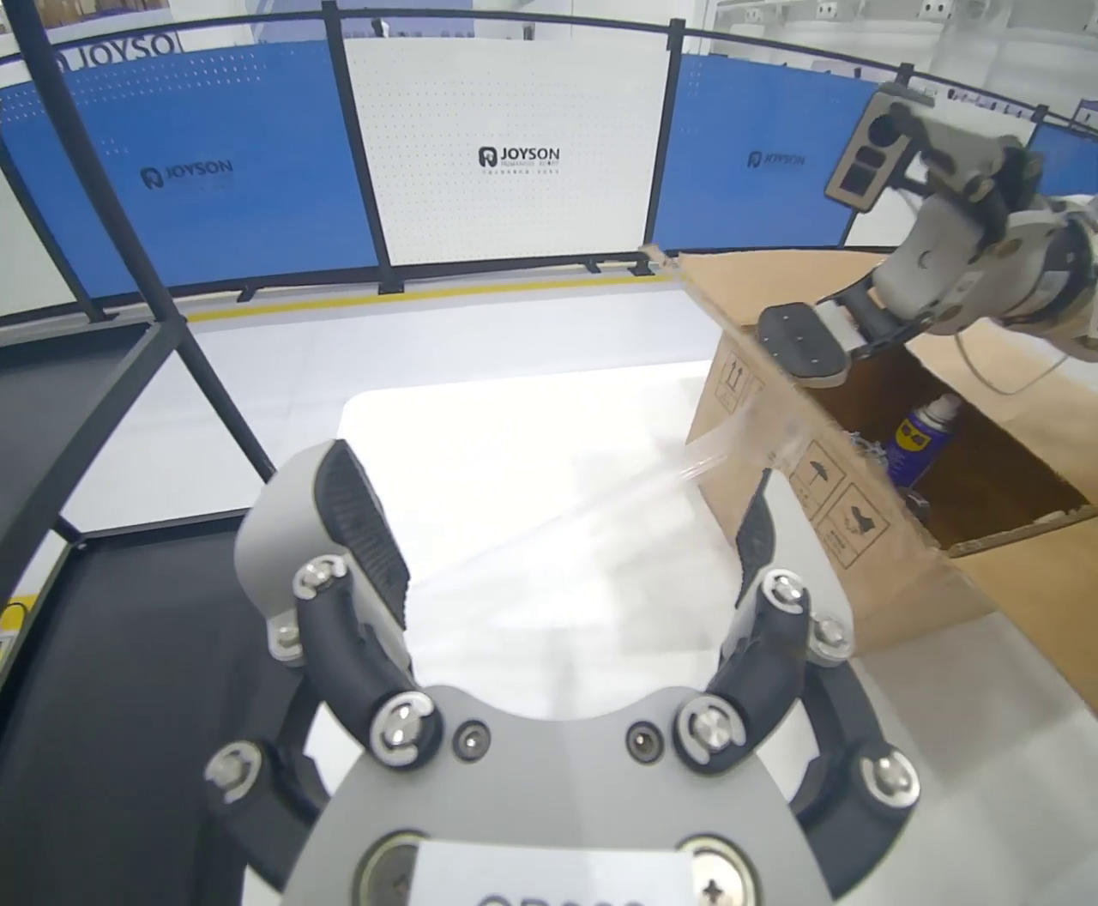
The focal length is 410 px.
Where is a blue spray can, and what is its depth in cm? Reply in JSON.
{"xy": [923, 437], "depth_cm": 37.3}
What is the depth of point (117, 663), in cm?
50.6
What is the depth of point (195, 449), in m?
1.34
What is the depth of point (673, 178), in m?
2.25
